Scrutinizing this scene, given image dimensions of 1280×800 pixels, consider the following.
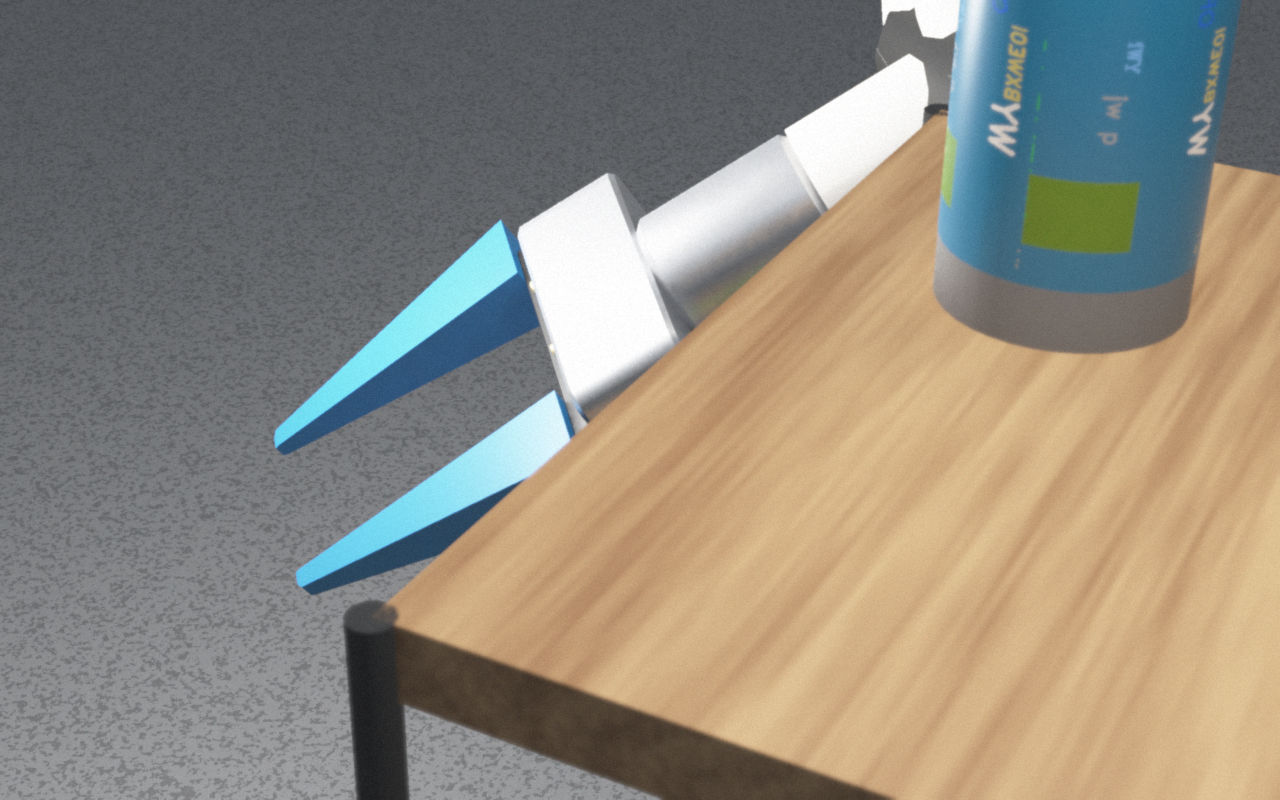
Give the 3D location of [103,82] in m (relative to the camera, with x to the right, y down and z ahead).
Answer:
(-0.514, -0.304, 1.903)

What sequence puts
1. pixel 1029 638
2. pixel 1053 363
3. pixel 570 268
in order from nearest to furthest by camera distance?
pixel 1029 638 → pixel 1053 363 → pixel 570 268

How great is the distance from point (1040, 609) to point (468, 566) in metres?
0.104

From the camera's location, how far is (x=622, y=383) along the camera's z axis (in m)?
0.647

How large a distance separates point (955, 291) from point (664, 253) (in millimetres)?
224

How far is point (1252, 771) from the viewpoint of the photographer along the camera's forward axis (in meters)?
0.317

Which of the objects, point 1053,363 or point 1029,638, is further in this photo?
point 1053,363

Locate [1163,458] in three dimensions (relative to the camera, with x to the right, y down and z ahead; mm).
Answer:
(106, 12, 401)

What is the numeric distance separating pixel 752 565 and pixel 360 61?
1665 millimetres

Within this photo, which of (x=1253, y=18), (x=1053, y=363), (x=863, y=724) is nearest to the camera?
(x=863, y=724)

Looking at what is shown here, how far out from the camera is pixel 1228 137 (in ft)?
5.962

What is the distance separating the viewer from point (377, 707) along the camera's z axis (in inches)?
13.95

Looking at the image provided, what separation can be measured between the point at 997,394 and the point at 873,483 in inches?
1.86

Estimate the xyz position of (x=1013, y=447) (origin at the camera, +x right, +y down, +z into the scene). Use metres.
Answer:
(0.076, 0.010, 0.404)

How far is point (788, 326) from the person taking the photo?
44.9 cm

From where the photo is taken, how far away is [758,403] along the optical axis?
0.419 m

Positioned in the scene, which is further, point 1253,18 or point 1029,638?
point 1253,18

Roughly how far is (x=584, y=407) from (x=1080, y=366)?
9.59 inches

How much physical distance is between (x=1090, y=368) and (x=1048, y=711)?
12.4cm

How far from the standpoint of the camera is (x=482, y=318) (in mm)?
720

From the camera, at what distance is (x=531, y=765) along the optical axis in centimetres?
103.9

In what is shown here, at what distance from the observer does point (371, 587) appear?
1178 mm
